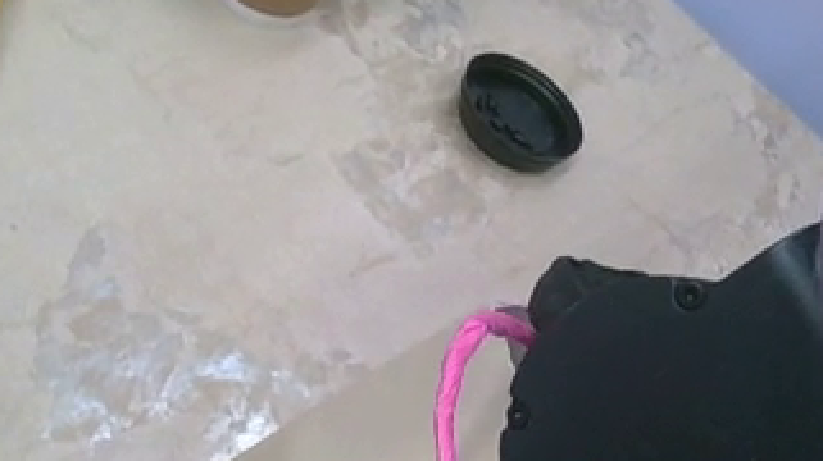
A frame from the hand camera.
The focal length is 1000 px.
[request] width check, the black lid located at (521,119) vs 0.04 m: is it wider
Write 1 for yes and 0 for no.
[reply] 1
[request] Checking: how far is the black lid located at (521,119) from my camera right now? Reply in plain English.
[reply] Depth: 0.675 m.
